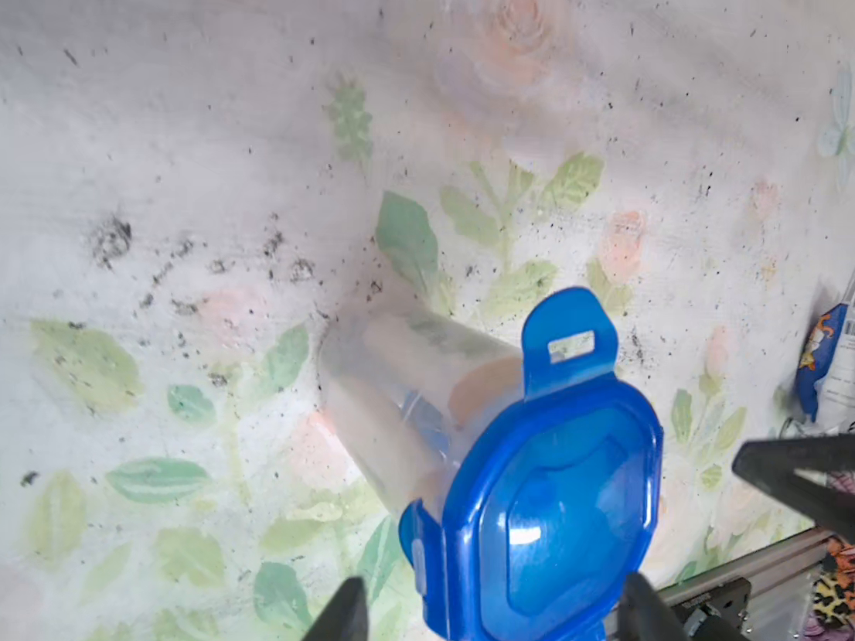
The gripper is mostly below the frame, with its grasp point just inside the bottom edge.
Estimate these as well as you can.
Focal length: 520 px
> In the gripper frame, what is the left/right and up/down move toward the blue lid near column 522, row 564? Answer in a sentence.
It's 0.01 m to the right and 0.04 m down in the gripper's frame.
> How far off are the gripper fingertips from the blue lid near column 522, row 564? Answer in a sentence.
The distance from the fingertips to the blue lid is 0.06 m.
